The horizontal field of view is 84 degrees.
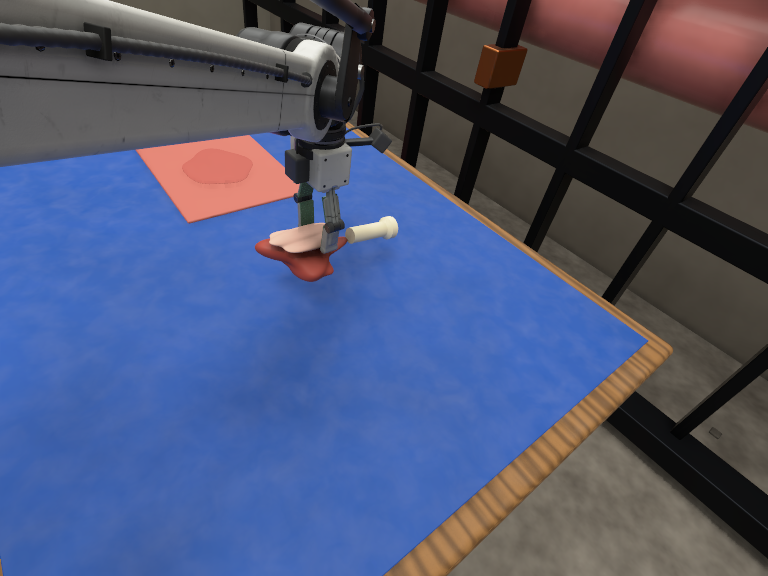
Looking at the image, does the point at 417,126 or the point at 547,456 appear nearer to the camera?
the point at 547,456

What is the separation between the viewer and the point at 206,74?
0.797 ft

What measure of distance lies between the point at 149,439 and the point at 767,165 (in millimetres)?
2110

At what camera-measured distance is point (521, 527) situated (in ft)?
4.090

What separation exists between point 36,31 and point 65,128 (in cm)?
3.7

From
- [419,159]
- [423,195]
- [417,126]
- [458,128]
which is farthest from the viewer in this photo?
[419,159]

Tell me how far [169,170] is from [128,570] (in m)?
0.809

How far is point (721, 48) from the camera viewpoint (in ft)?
3.391

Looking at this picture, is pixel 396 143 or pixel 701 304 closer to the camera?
pixel 701 304

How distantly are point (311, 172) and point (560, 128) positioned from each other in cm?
197.4

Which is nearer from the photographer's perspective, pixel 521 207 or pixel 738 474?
pixel 738 474

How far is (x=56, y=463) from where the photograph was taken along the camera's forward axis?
1.619ft

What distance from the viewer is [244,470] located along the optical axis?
1.692ft

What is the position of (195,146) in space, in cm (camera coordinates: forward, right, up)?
(107.1, -47.2, 35.5)

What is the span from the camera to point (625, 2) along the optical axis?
45.65 inches

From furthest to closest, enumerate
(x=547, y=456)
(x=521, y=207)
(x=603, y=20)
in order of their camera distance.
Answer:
(x=521, y=207) > (x=603, y=20) > (x=547, y=456)

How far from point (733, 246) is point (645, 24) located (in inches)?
24.32

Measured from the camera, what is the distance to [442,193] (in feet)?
3.548

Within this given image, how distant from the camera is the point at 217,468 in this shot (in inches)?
20.21

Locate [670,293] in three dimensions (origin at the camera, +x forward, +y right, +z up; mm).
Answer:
(2008, 1345, -26)

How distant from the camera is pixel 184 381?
59.3 centimetres

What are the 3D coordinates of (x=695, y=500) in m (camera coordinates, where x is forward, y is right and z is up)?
(1.380, 1.005, -0.686)

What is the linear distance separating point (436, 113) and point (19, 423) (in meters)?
2.703
